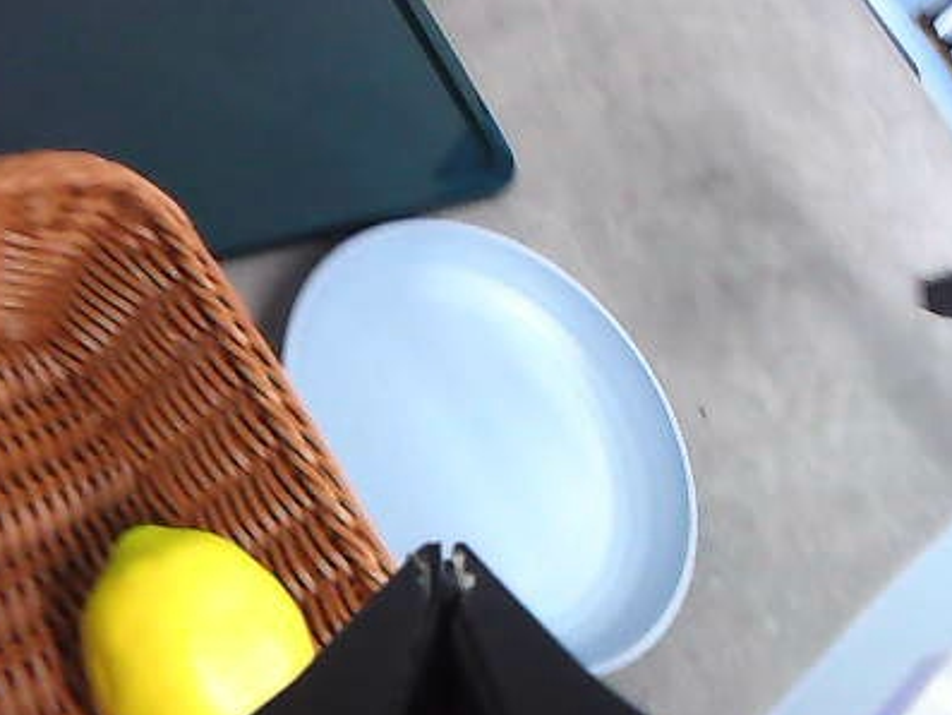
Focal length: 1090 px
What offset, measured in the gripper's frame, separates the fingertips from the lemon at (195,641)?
In gripper coordinates, the offset from the fingertips to the lemon at (195,641) is 6.5 cm left, 9.7 cm down and 12.6 cm forward.
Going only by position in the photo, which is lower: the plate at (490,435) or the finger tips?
The finger tips are lower in the photo.
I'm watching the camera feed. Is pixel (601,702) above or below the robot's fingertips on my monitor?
In the photo, pixel (601,702) is below the robot's fingertips.
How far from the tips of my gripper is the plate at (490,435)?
Measured from the fingertips, the plate at (490,435) is 33.6 cm away.
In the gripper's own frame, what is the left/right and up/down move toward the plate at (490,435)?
The sideways and vertical offset from the gripper's axis to the plate at (490,435) is 1.9 cm right and 12.2 cm down.
